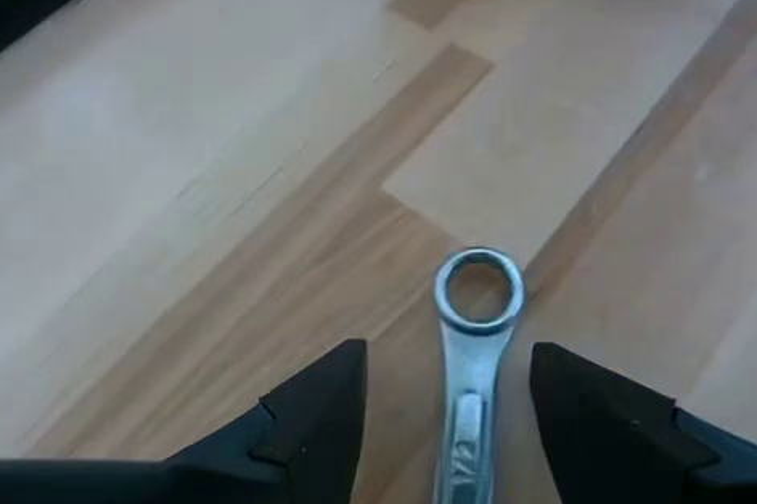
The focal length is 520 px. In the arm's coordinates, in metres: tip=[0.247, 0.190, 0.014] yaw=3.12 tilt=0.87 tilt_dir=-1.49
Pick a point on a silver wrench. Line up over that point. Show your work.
Silver wrench: at (478, 288)
Spot straight below the gripper: (452, 373)
Gap right in the picture ≈ 0.007 m
Gap up in the picture ≈ 0.020 m
Picture right, in the arm's axes = (cos(yaw), sin(yaw)) = (cos(3.12), sin(3.12)) = (-1.000, 0.022)
Picture up, in the arm's axes = (-sin(yaw), cos(yaw)) = (-0.022, -1.000)
Move = gap right × picture right + gap up × picture up = 0.007 × (-1.000, 0.022) + 0.020 × (-0.022, -1.000) = (-0.007, -0.020) m
Target = tip + move = (0.247, 0.190) + (-0.007, -0.020) = (0.240, 0.170) m
Distance to move = √((-0.007)² + (-0.020)²) = 0.021 m
Lined up to begin with (within 0.02 m)? 0.021 ≥ 0.02, so no
